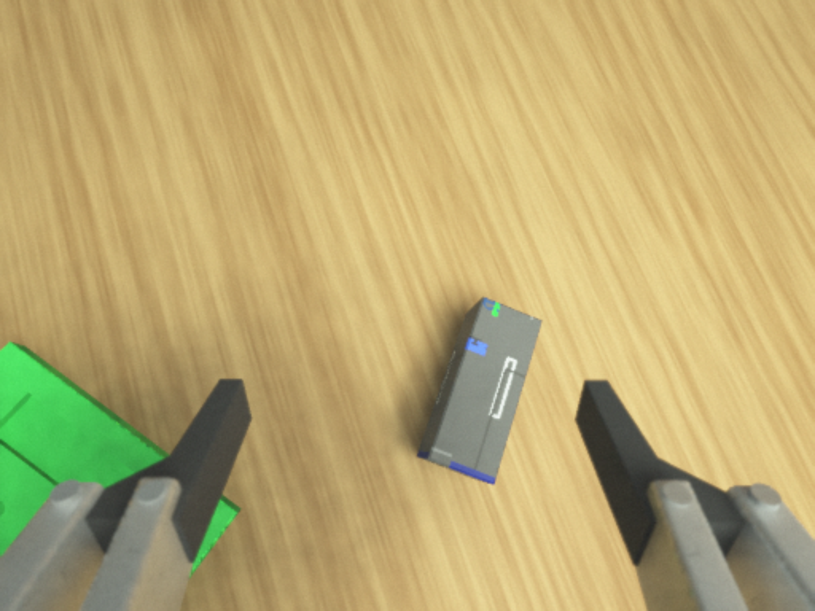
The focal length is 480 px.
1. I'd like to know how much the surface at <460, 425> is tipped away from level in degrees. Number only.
0
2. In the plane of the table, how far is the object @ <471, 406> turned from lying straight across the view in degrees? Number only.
70
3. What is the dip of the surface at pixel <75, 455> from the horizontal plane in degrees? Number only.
0
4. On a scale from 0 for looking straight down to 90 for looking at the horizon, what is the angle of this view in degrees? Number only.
17
